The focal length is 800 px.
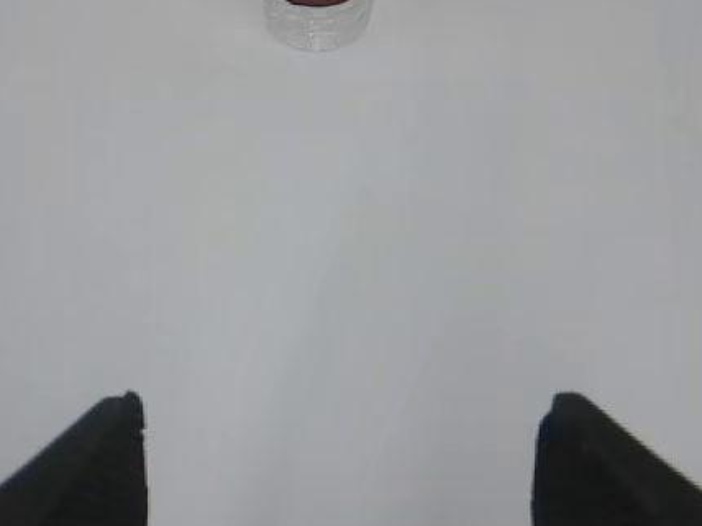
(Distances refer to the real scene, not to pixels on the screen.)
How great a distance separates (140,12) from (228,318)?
22.6cm

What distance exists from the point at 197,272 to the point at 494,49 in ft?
0.76

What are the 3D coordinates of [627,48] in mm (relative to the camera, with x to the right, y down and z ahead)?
(168, -131, 494)

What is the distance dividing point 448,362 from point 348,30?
0.22m

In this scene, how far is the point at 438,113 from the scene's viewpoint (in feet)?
1.50

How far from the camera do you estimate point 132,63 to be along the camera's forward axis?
1.542ft

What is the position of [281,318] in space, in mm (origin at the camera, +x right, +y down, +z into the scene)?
(-33, 26, 380)

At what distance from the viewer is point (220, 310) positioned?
382mm

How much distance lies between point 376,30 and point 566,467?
1.400ft

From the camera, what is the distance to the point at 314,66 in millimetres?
475

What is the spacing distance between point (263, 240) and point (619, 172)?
0.642ft

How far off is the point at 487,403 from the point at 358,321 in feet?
0.23

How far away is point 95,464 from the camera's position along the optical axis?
9.7 centimetres

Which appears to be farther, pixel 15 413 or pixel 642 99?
pixel 642 99

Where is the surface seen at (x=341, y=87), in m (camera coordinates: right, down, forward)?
(-0.005, -0.102, 0.466)

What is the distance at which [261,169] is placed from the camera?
0.43 meters

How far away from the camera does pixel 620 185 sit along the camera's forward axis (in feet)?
1.42

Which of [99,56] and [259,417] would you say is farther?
[99,56]

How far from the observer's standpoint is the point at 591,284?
1.305 feet

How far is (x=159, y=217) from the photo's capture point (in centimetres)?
41.0
